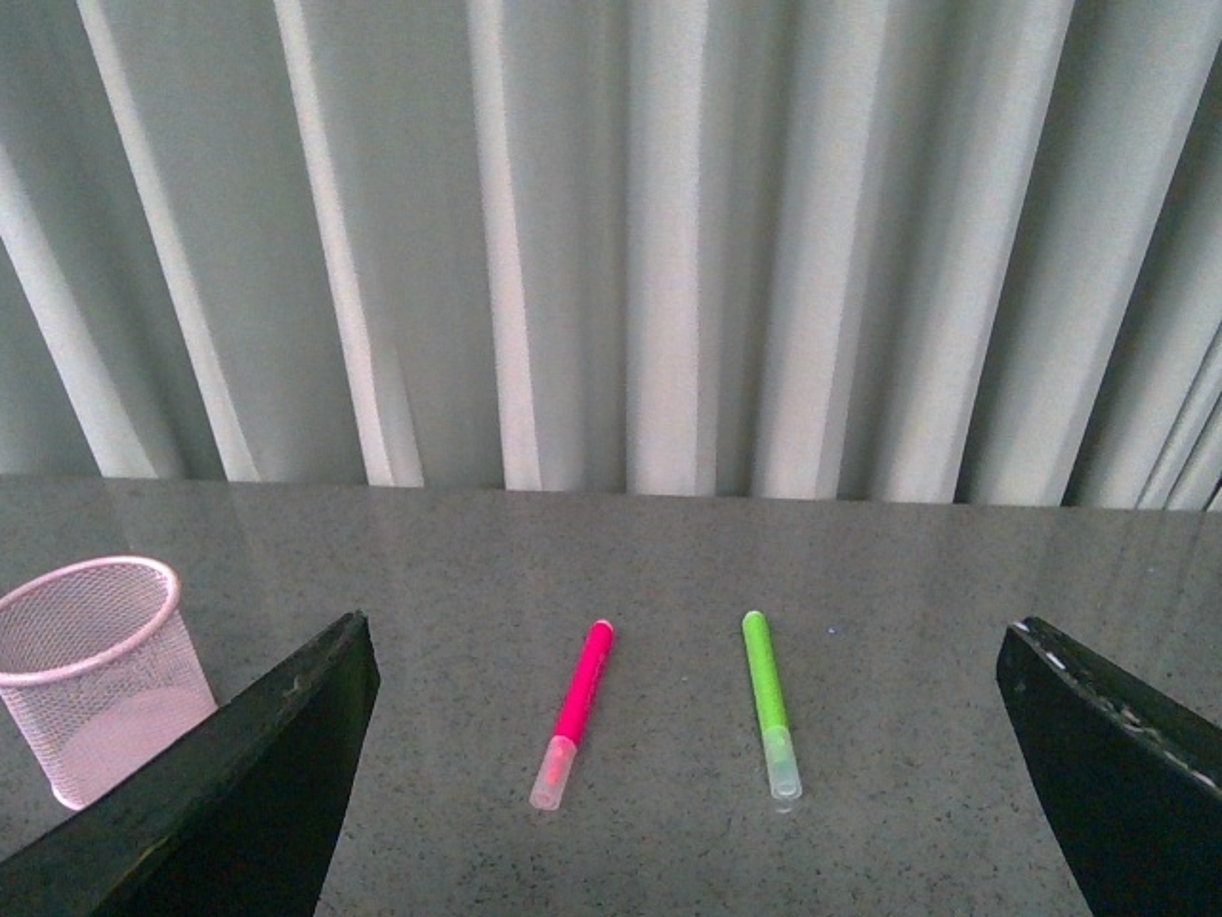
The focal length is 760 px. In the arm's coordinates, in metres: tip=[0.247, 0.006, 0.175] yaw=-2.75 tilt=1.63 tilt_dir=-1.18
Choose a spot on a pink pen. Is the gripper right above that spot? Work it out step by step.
Pink pen: at (577, 713)
Where the gripper would land: below the image
Offset right in the image ≈ -0.035 m
Offset up in the image ≈ 0.238 m
Image right, in the arm's axes = (cos(yaw), sin(yaw)) = (cos(-2.75), sin(-2.75)) = (-0.924, -0.382)
Image up, in the arm's axes = (-sin(yaw), cos(yaw)) = (0.382, -0.924)
Move = offset right · image right + offset up · image up = -0.035 · (-0.924, -0.382) + 0.238 · (0.382, -0.924) = (0.123, -0.207) m
New position = tip + move = (0.247, 0.006) + (0.123, -0.207) = (0.370, -0.201) m
Length of the move = √(0.123² + (-0.207)²) = 0.241 m
Lined up (within 0.02 m)? 0.241 ≥ 0.02, so no
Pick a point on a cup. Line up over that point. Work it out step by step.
Cup: at (94, 673)
Where the gripper would land: below the image
Offset right in the image ≈ -0.239 m
Offset up in the image ≈ 0.173 m
Image right, in the arm's axes = (cos(yaw), sin(yaw)) = (cos(-2.75), sin(-2.75)) = (-0.924, -0.382)
Image up, in the arm's axes = (-sin(yaw), cos(yaw)) = (0.382, -0.924)
Move = offset right · image right + offset up · image up = -0.239 · (-0.924, -0.382) + 0.173 · (0.382, -0.924) = (0.287, -0.069) m
New position = tip + move = (0.247, 0.006) + (0.287, -0.069) = (0.534, -0.063) m
Length of the move = √(0.287² + (-0.069)²) = 0.295 m
Lined up already (within 0.02 m)? 0.295 ≥ 0.02, so no
